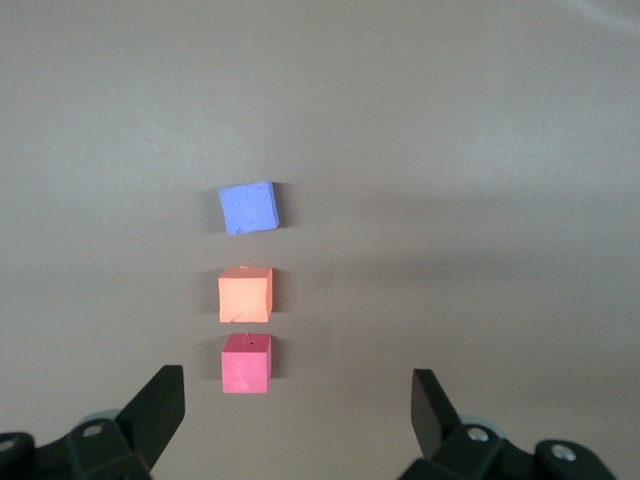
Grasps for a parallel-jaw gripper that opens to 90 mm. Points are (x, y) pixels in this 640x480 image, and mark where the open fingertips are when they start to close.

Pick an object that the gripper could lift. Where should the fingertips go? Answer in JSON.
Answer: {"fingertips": [[220, 212], [283, 201]]}

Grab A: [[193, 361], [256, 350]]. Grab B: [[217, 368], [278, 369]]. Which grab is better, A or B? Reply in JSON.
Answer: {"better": "B", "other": "finger_hits_object"}

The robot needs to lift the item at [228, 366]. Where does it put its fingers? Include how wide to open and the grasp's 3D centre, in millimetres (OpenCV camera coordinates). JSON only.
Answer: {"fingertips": [[219, 361], [276, 361]], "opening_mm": 80, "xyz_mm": [-106, 165, 546]}

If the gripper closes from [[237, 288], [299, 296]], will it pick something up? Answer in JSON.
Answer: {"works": false, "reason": "finger_hits_object"}

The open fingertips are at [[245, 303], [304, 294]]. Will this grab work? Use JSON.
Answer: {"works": false, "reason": "finger_hits_object"}

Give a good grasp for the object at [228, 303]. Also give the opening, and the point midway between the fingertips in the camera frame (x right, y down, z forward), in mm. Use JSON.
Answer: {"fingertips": [[217, 292], [276, 292]], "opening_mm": 80, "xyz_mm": [-103, 66, 529]}

